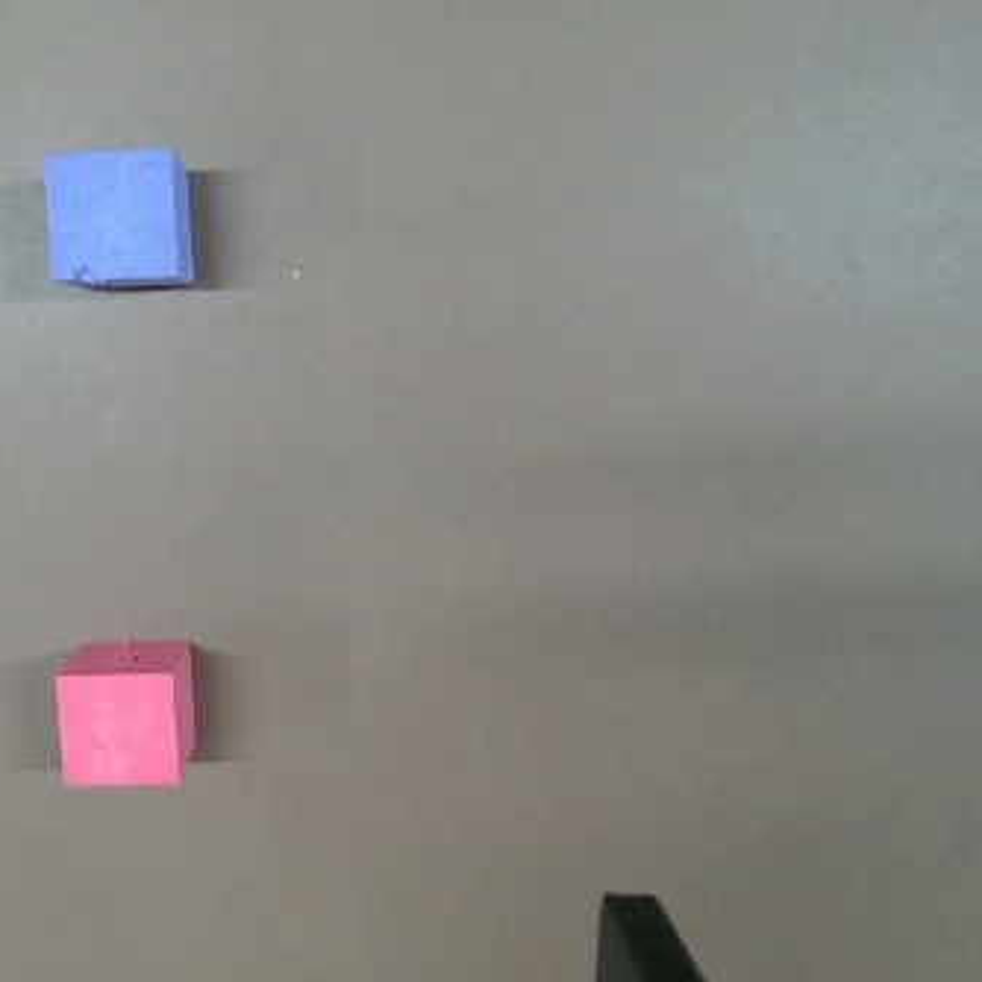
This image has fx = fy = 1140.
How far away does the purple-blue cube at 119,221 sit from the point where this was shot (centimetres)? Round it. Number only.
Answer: 53
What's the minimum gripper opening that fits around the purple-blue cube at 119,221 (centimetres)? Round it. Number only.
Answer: 7
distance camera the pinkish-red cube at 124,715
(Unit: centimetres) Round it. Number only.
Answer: 58
